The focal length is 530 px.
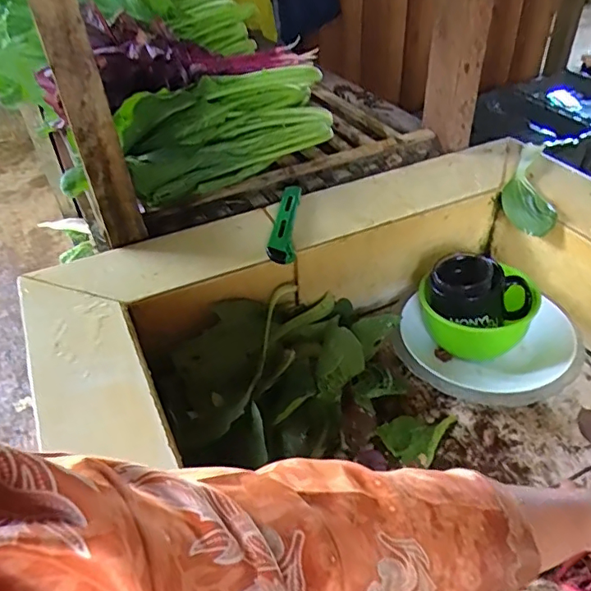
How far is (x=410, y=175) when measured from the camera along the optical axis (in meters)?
0.723

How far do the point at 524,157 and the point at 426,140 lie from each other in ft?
0.441

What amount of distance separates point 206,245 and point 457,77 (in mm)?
392

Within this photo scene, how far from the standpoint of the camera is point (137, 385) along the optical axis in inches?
18.50

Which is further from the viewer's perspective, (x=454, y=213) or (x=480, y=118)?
(x=480, y=118)

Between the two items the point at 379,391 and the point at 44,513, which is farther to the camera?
the point at 379,391

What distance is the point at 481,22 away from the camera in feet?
2.168

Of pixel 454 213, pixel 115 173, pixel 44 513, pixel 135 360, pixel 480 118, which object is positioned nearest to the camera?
pixel 44 513

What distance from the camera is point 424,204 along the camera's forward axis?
0.672 m

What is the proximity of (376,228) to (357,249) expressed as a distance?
35mm

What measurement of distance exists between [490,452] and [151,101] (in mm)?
570

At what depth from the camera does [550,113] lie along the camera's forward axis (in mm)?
2220

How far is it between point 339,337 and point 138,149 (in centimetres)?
34.6

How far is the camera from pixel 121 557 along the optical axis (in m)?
0.175

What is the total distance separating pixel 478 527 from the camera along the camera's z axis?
0.314 meters

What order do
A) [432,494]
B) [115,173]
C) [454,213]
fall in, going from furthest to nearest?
[454,213], [115,173], [432,494]

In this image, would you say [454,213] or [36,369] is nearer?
[36,369]

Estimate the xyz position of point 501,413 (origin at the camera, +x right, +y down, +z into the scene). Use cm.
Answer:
(23.3, 13.3, 60.2)

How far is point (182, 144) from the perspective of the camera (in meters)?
0.685

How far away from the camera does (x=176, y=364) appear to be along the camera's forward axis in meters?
0.574

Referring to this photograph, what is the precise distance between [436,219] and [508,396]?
23.7 centimetres

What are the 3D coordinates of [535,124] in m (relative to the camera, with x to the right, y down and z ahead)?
(0.969, -0.691, 2.144)

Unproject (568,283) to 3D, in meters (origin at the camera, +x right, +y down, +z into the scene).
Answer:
(0.336, -0.015, 0.654)
